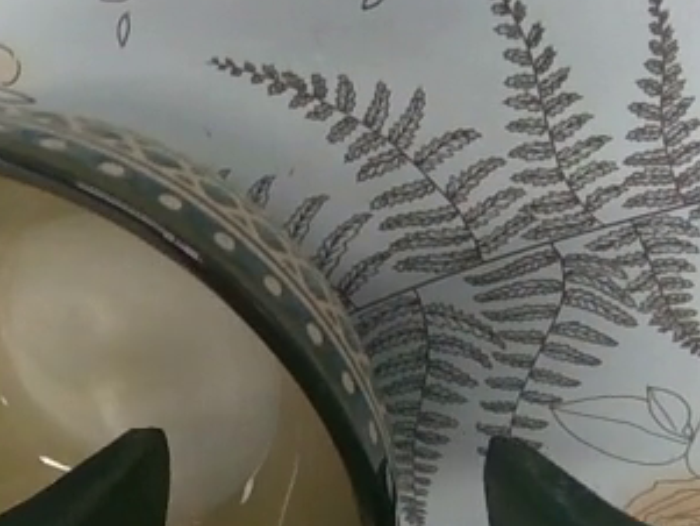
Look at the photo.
The distance from the camera to pixel <61, 131> is 107 millimeters.
A string stretched from pixel <615, 47> to pixel <689, 331> would measure 50 millimeters.
The z-distance from the camera to pixel <454, 413> is 171 millimeters.
The Euclidean distance from pixel <454, 413> to pixel <675, 145> measures 62 millimeters.
